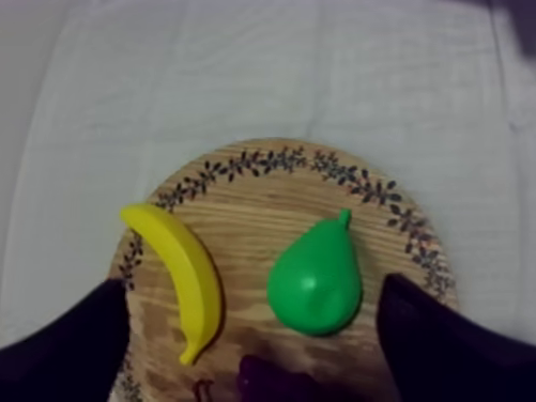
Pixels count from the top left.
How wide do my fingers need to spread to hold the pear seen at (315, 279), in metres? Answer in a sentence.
Side to side, the width of the pear seen at (315, 279) is about 0.07 metres.
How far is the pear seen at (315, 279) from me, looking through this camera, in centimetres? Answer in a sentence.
In this image, the depth of the pear seen at (315, 279) is roughly 28 centimetres.
